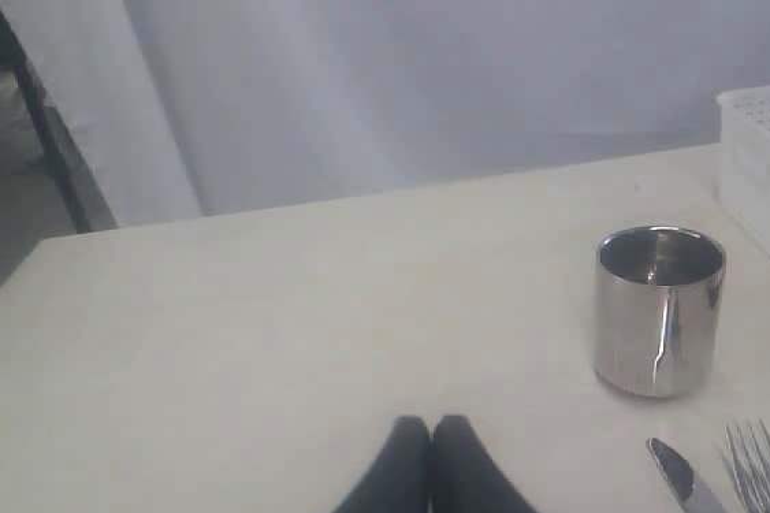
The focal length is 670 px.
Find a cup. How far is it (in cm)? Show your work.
Pixel: (658, 272)
Edge pixels: (651, 395), (664, 227)
Size in pixels = √((664 - 651)² + (395 - 227)²) = 169 px
Real size ≈ 9.4 cm
Distance = focal length · real size / size in pixels = 670 · 9.4 / 169 = 37.3 cm
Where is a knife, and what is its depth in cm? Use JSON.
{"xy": [698, 500], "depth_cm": 31.3}
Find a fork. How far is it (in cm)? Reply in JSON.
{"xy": [763, 489], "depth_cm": 31.5}
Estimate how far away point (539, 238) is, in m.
0.55
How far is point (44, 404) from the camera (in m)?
0.43
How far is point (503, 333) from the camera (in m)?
0.44
